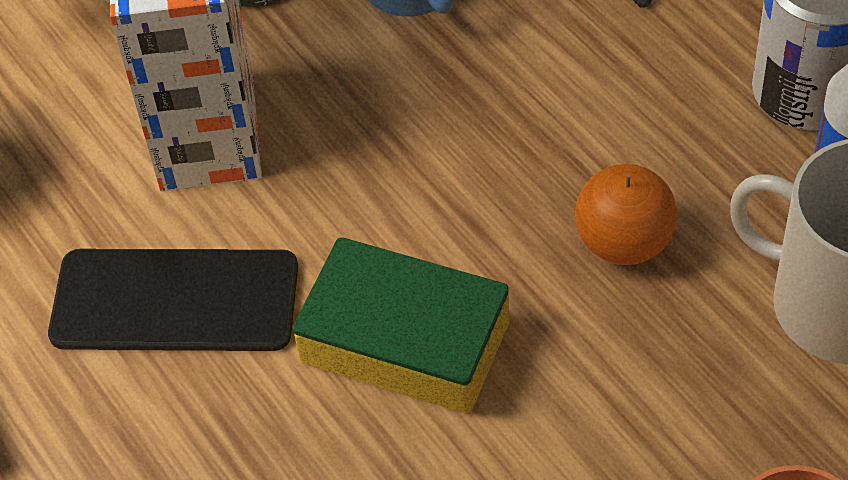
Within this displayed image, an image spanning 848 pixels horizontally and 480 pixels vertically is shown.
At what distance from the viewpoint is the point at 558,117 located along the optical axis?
1.197m

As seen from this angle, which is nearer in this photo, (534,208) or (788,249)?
(788,249)

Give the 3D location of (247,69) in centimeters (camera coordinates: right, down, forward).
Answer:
(-11.7, -11.3, 117.9)

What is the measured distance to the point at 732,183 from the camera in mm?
1157

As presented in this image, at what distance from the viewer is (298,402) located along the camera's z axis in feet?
3.535

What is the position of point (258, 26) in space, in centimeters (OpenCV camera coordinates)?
(-11.7, -15.1, 126.1)

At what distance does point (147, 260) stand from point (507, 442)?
26.3 cm

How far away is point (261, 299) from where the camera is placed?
1.113 m

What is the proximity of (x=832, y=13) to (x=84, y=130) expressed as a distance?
0.501 metres

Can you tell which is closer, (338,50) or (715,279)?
(715,279)

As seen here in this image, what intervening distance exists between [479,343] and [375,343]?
61mm

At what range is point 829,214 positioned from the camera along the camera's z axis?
109.0cm

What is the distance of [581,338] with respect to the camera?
1093mm

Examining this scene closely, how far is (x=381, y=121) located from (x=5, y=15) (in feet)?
0.967

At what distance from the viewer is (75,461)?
1062mm

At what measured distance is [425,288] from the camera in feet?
3.523

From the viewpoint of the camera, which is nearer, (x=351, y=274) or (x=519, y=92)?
(x=351, y=274)
